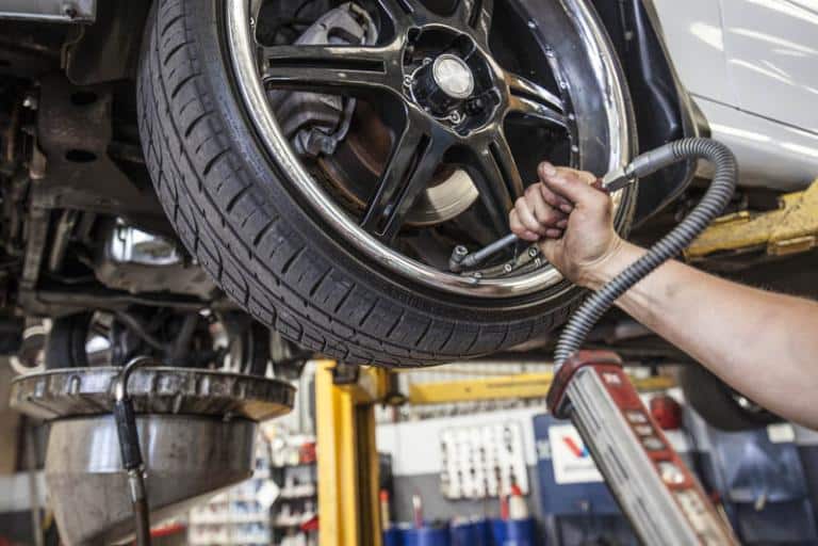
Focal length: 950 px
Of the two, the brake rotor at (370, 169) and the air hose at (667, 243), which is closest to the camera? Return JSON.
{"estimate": "air hose"}
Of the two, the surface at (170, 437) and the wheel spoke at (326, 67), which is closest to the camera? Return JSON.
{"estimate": "wheel spoke at (326, 67)"}
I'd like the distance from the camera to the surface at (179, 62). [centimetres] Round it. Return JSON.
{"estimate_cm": 92}
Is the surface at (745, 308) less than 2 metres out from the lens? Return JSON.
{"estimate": true}
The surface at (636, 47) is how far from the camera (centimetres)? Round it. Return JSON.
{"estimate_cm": 127}
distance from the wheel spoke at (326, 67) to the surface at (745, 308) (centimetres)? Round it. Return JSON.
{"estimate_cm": 48}
